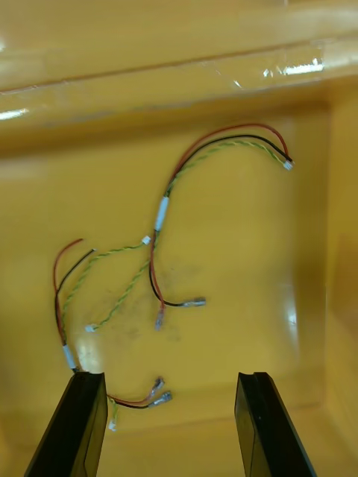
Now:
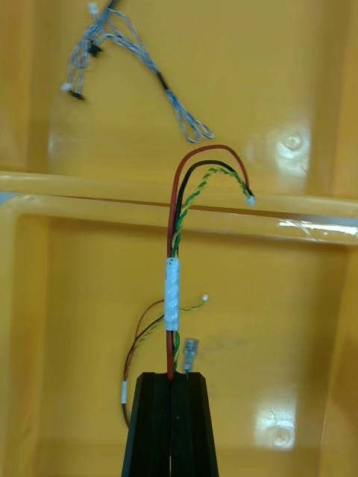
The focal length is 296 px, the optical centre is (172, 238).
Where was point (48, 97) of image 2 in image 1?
out of view
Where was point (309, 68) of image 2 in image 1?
out of view
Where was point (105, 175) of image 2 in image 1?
out of view
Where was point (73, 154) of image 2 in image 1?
out of view
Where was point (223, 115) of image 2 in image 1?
out of view
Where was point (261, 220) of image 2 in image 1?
[188, 78]
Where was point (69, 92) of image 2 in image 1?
out of view
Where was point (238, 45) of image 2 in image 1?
out of view
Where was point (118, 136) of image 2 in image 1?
out of view
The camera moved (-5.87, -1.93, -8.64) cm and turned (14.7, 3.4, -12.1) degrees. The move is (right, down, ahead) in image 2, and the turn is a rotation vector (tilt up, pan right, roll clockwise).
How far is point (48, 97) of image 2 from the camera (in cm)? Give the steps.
Same point in image 1: out of view, so can't triangulate
Depth ≈ 27.2 cm
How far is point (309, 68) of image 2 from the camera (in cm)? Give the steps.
Same point in image 1: out of view, so can't triangulate
Depth ≈ 28.5 cm
